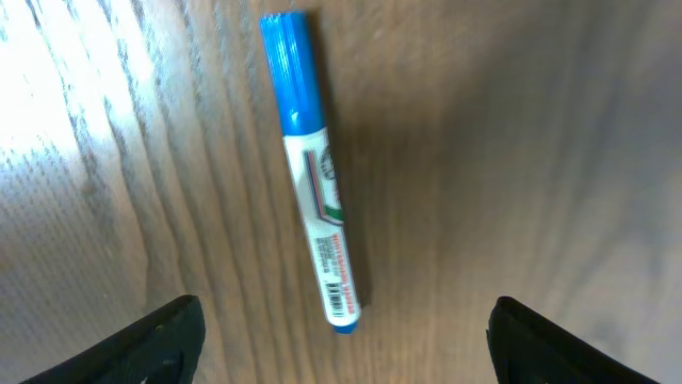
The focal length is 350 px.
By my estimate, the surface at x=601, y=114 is 15 cm from the camera.
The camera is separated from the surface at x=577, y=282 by 20 cm.
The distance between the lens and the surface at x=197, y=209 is 14 cm.
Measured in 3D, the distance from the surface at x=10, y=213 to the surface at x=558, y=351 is 18 cm.
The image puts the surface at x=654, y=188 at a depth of 18 cm.
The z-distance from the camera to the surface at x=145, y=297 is 16 cm.
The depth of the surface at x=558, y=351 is 7 cm.
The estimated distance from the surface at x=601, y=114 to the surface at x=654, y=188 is 6 cm.
